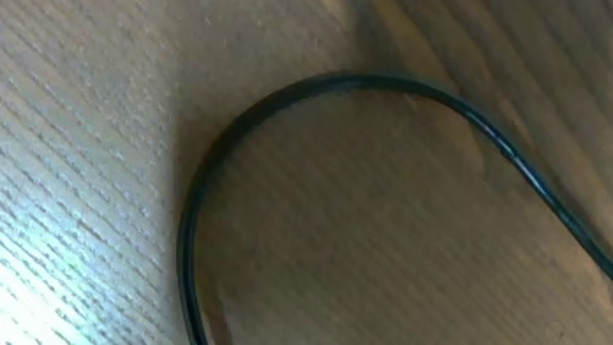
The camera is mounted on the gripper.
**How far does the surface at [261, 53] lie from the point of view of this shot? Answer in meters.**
0.163 meters

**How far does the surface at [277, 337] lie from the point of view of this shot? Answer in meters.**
0.169 meters

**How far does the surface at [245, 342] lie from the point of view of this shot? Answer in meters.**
0.167 meters

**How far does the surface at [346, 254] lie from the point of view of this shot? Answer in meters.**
0.171 meters

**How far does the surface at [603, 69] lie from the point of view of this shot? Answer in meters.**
0.184 meters

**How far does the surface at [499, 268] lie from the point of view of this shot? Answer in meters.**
0.181 meters

